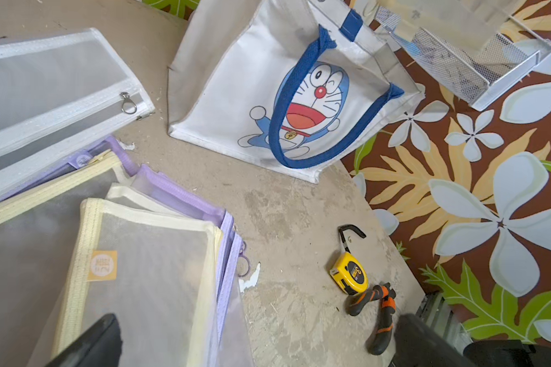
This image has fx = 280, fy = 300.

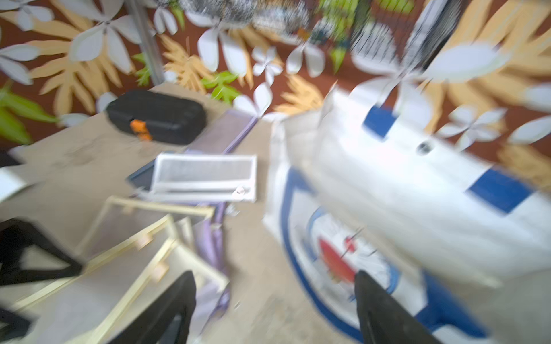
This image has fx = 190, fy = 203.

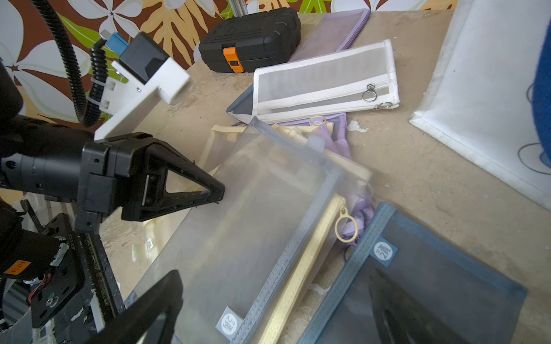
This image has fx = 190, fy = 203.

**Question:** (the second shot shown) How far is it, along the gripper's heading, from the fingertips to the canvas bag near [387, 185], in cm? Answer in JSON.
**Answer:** {"result_cm": 19.2}

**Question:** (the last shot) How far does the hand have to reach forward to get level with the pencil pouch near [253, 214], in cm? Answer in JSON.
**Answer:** {"result_cm": 11.5}

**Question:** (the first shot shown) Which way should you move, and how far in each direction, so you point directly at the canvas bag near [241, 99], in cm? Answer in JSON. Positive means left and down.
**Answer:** {"left_cm": 2.4, "down_cm": -0.2}

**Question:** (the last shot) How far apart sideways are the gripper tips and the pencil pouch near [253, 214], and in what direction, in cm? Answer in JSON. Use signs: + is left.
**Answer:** {"left_cm": 2.6}

